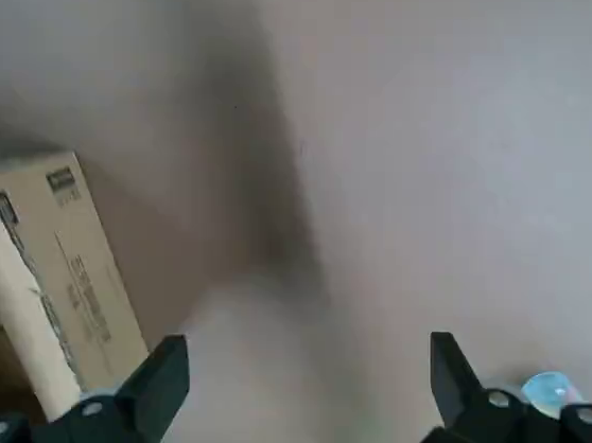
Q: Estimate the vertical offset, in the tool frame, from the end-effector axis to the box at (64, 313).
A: 114 mm down
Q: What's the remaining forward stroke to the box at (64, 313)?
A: 281 mm
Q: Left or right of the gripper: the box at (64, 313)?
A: left
